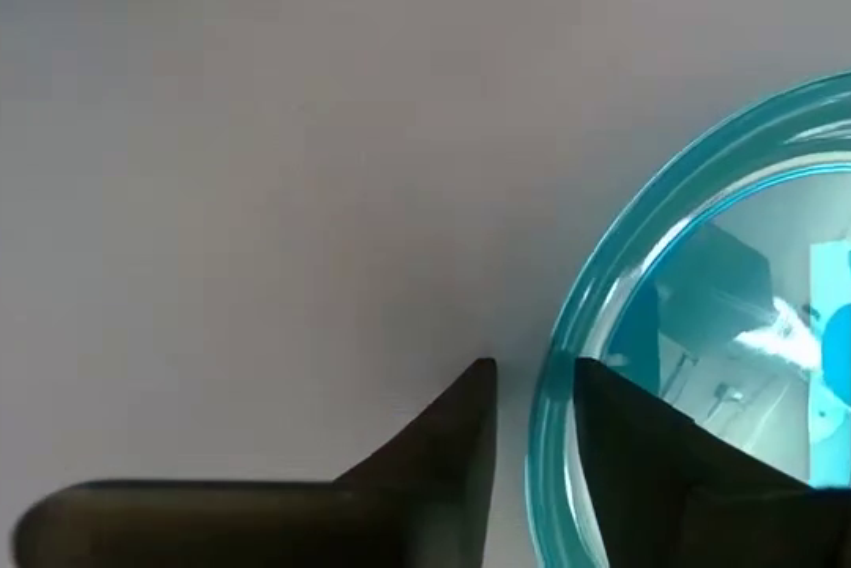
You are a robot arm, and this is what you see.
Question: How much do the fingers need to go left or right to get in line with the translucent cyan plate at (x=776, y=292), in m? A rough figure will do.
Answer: 0.06 metres to the right

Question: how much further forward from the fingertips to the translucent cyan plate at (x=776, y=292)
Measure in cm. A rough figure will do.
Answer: approximately 2 centimetres

